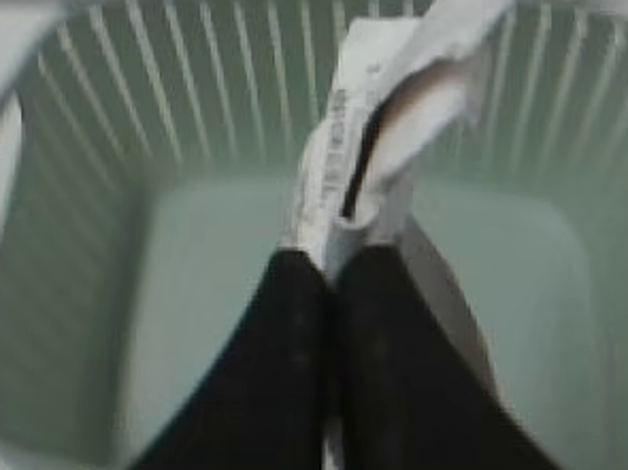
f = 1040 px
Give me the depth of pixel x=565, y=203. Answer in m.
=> ~0.353 m
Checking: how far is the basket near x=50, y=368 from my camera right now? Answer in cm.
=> ~30.8 cm
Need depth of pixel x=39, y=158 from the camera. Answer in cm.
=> ~31.6 cm
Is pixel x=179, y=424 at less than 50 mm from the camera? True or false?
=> false
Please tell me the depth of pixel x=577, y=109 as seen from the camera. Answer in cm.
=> ~32.6 cm
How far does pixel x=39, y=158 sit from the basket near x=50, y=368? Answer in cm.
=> ~6.2 cm
